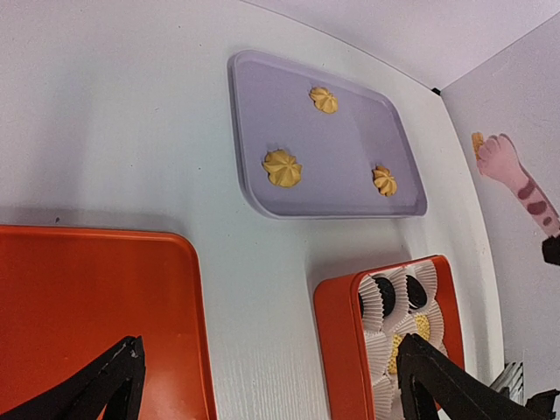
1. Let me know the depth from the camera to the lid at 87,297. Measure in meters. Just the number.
0.183
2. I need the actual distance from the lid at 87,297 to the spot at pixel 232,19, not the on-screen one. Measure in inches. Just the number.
15.2
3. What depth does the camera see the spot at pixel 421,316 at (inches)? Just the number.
13.1
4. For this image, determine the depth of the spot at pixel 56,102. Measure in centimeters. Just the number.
21.4
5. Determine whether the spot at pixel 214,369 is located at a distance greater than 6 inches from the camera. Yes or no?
yes
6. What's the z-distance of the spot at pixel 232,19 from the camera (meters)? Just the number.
0.365
